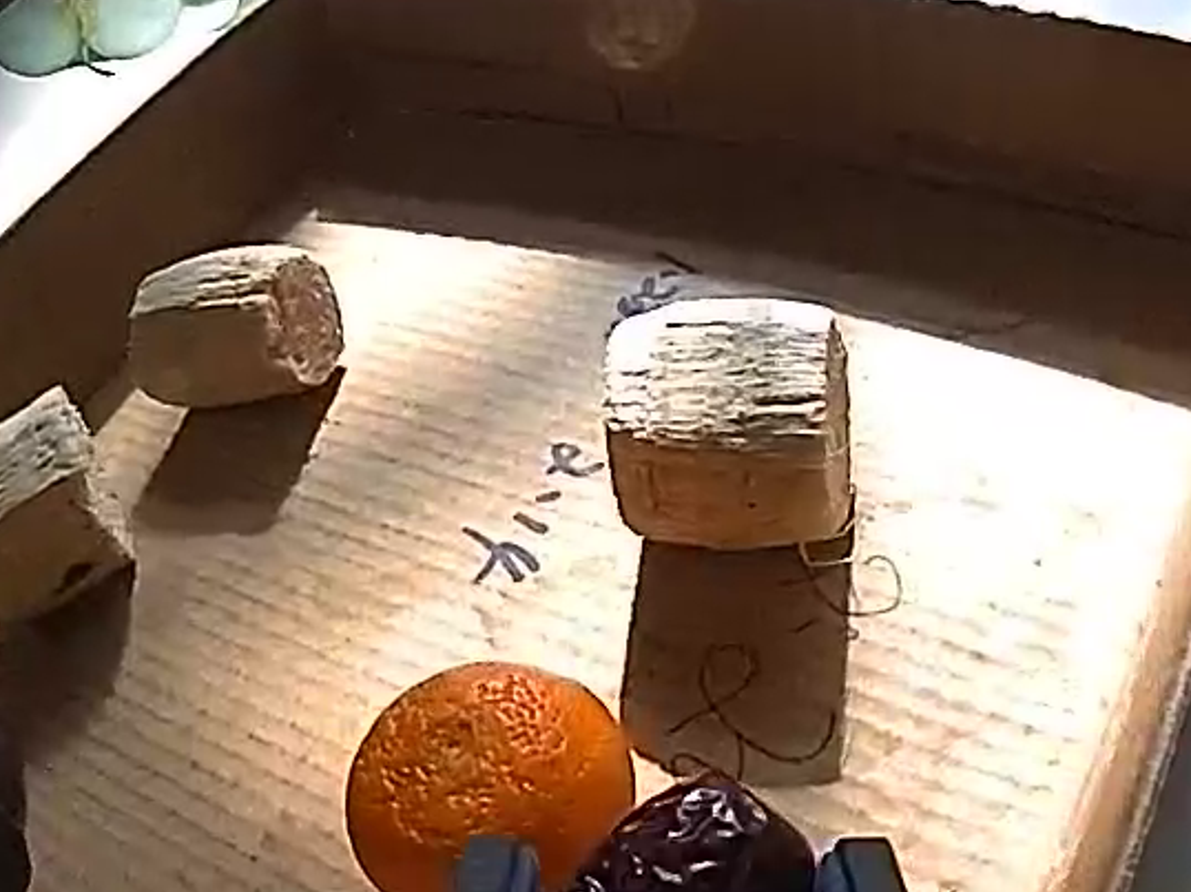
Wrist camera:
A shout from the camera bounces off each object. Which of the beige block @ 725,397 or the dark date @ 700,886 sends its echo back slower?
The beige block
Relative to the dark date, does the beige block @ 725,397 belong to the foreground or the background of the shot?
The background
Looking from the bottom of the picture upward, is the beige block @ 725,397 seen earlier than the dark date?
No
If you scatter-plot the objects' pixel coordinates on matplotlib's default y-up axes without inverting them, which of the dark date or the beige block @ 725,397 is plotted lower?
The beige block
To set a cup at the far right of the pair in the image, next to which object should it go, the pale chunk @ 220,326 or the dark date?
The dark date
Looking at a transparency of this image from the side where it reads correctly, is the pale chunk to the right or left?
Left
